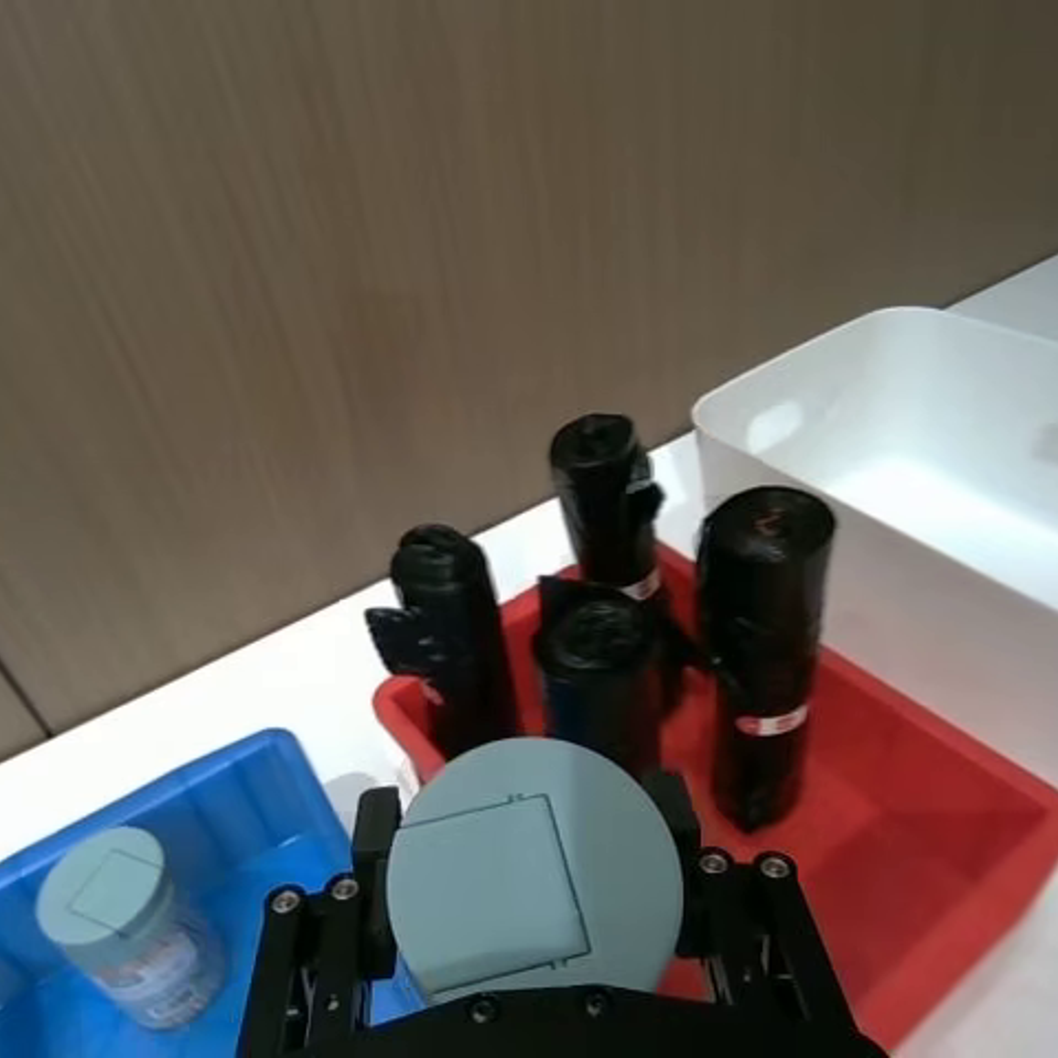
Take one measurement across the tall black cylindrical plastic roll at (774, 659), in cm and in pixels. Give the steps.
True span ≈ 4.2 cm
Endpoints: (707, 651), (815, 665)
Span in the image = sqrt((815 - 707)^2 + (665 - 651)^2) = 109 px
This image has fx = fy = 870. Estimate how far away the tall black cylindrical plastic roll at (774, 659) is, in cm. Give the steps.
Depth = focal length * true span / span in the image = 870 * 4.2 / 109 = 33.5 cm
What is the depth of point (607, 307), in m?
0.586
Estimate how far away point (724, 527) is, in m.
0.324
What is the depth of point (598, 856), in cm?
15.6
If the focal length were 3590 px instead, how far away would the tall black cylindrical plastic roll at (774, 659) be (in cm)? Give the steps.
Depth = focal length * true span / span in the image = 3590 * 4.2 / 109 = 138.3 cm
